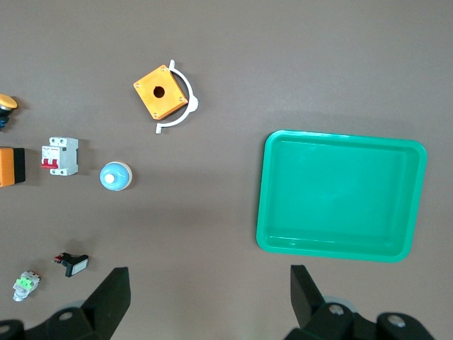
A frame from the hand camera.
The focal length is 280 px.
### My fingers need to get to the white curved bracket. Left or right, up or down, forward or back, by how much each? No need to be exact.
Go 57 mm left, 146 mm up and 415 mm forward.

